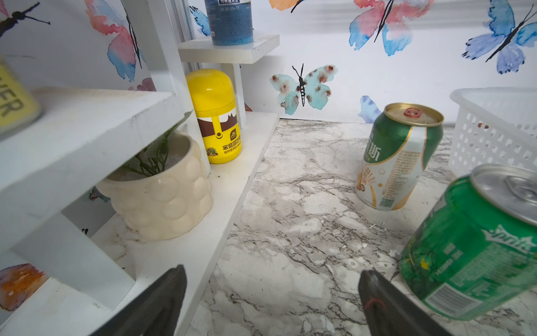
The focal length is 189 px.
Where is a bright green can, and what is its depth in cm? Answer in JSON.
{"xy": [470, 247], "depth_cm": 12.0}
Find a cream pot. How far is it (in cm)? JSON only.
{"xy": [162, 192], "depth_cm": 17.1}
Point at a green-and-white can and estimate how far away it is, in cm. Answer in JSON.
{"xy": [398, 156], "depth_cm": 19.5}
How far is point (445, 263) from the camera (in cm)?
13.8
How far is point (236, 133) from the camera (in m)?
0.298
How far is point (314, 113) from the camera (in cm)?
47.2
